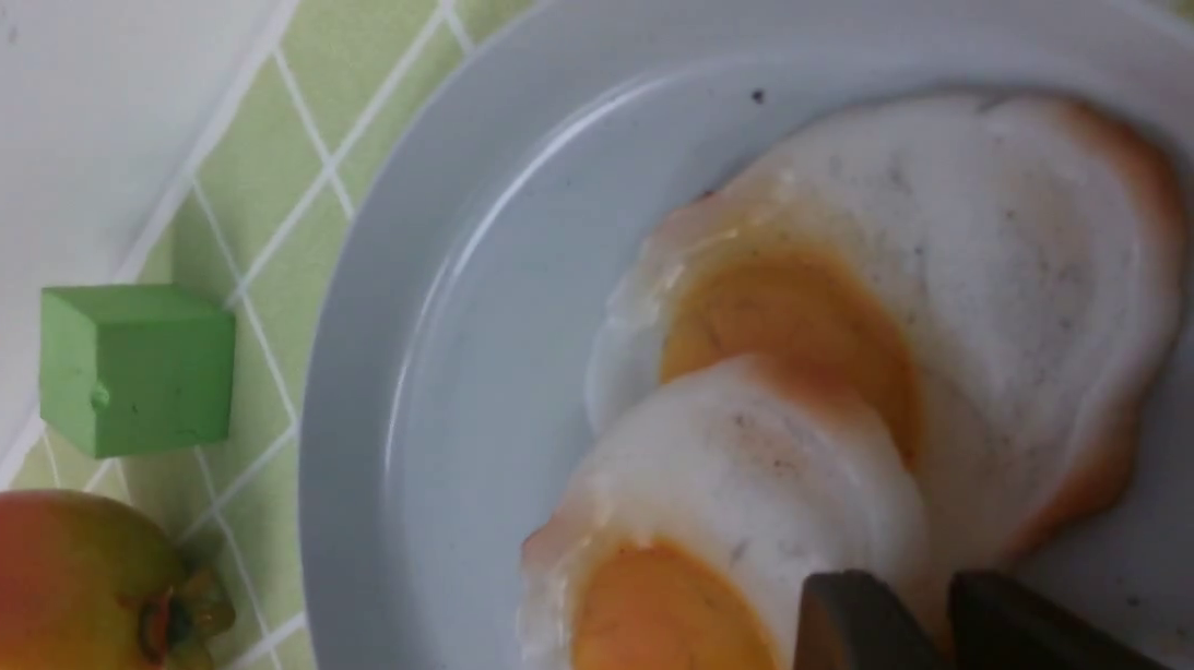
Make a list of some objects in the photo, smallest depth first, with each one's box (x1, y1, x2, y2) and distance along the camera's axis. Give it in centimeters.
fried egg: [586, 92, 1186, 603], 11.6 cm
green block: [39, 285, 235, 458], 24.0 cm

